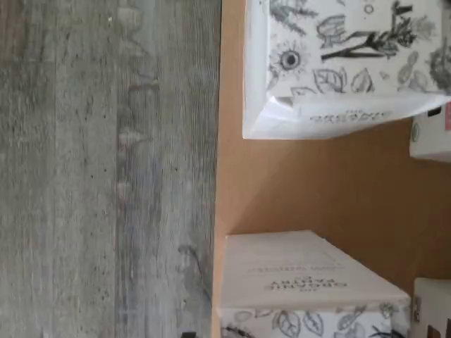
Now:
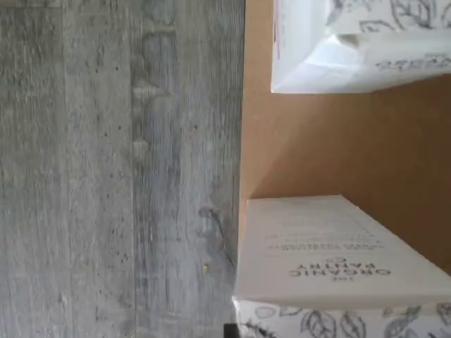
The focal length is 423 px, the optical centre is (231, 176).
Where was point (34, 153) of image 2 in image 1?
[24, 194]
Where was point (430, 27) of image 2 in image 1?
[342, 91]
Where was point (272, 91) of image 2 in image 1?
[243, 137]
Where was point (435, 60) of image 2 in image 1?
[355, 115]
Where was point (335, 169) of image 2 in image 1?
[301, 207]
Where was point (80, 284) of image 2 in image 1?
[62, 320]
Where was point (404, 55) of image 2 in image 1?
[329, 111]
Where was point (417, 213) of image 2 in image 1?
[375, 248]
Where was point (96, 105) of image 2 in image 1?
[84, 150]
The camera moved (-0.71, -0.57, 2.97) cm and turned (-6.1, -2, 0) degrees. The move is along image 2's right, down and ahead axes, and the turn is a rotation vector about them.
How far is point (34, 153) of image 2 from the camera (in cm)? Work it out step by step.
Match in image 1: (24, 194)
Lens distortion: small
Corrected for the turn = (24, 194) rotated by (6.1, 2, 0) degrees = (42, 149)
Parallax in x = 42 - 34 = 8 px, too small to triangulate
Estimated depth ≈ 36.3 cm
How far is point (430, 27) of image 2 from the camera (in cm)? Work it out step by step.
Match in image 1: (342, 91)
Lens distortion: small
Corrected for the turn = (342, 91) rotated by (6.1, 2, 0) degrees = (361, 42)
Parallax in x = 361 - 430 = -69 px
Pixels from centre = 361 - 231 = 130 px
Depth = (focal length · move right - pixels from centre · move ahead) / parallax = (423 · (-0.71) - 130 · 2.97) / (-69) = (-300.33 - 386.1) / (-69) = -686.43 / (-69) = 9.9 cm
